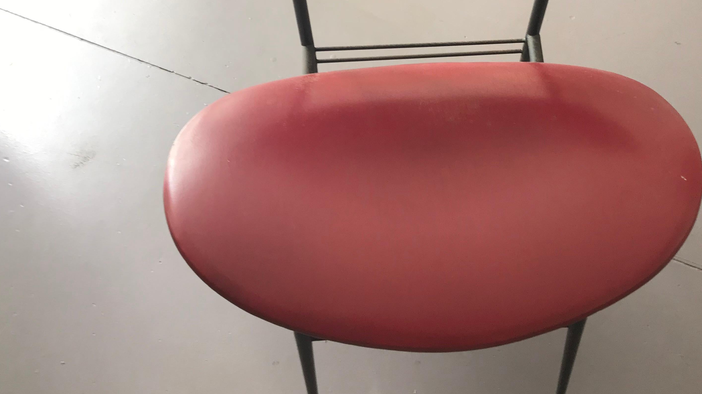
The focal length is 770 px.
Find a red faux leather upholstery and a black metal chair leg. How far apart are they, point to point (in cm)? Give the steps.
Red faux leather upholstery: at (432, 198), depth ≈ 69.9 cm
Black metal chair leg: at (310, 378), depth ≈ 86.1 cm
Difference across the image ≈ 26.2 cm
Depth difference = 86.1 - 69.9 = 16.2 cm
Total distance = sqrt(difference across the image^2 + depth difference^2) = sqrt(26.2^2 + 16.2^2) = 30.8 cm
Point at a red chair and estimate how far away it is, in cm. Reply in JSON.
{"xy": [434, 135], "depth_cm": 75.0}
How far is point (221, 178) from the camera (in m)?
0.702
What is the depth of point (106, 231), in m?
1.104
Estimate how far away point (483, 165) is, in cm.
72.6
